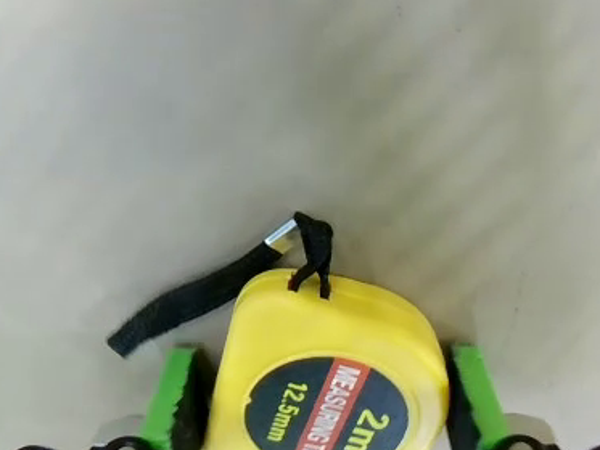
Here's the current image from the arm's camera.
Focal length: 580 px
In camera coordinates, the yellow tape measure @ x=328, y=383 has a depth of 13 centimeters.
The distance between the camera and point x=238, y=259 comes out to 14 centimeters.
Checking point x=5, y=354 against point x=224, y=84, the one with less depth is point x=224, y=84.
